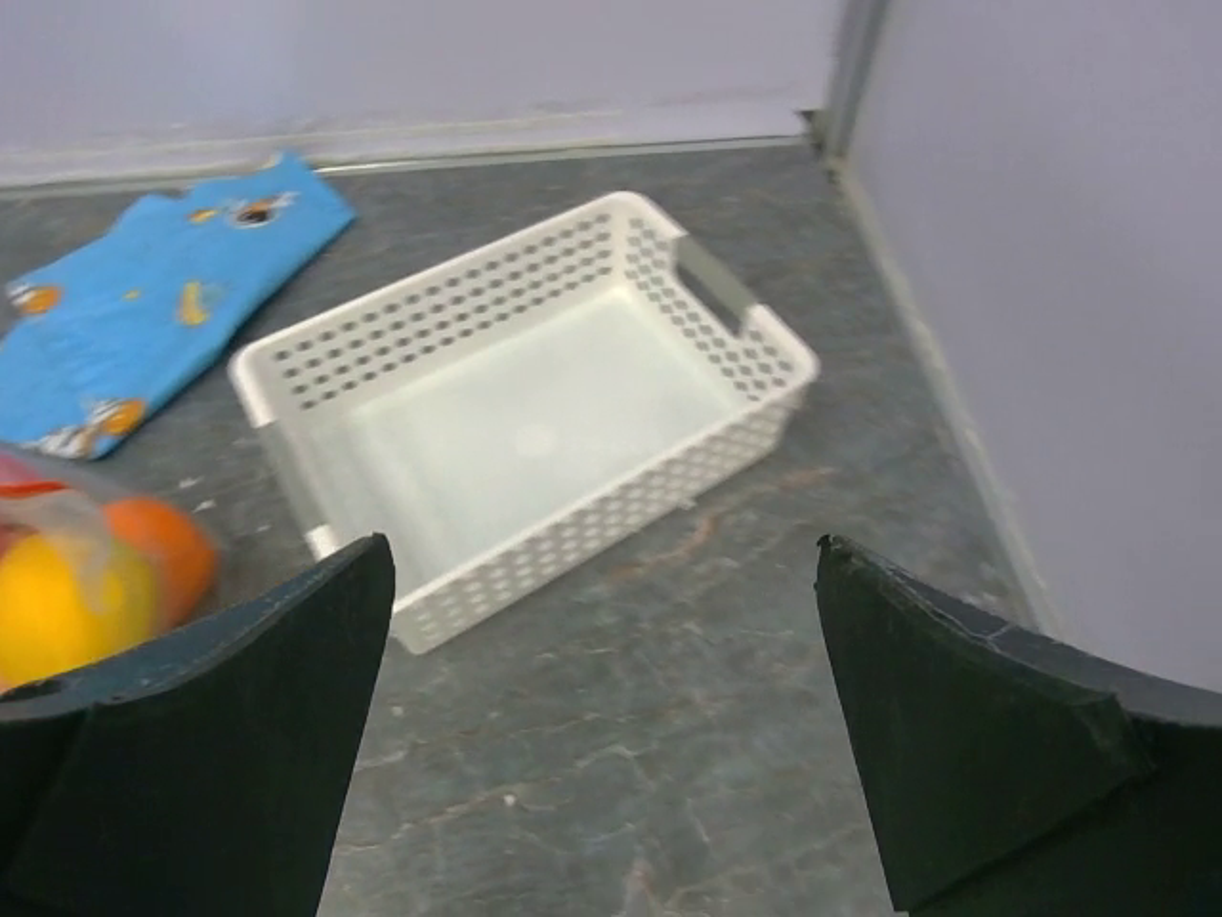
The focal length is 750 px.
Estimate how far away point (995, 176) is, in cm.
48.9
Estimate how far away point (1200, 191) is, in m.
0.342
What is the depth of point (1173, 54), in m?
0.351
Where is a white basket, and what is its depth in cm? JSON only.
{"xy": [506, 409], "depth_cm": 52.2}
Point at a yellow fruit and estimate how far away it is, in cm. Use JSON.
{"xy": [58, 631], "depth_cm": 31.2}
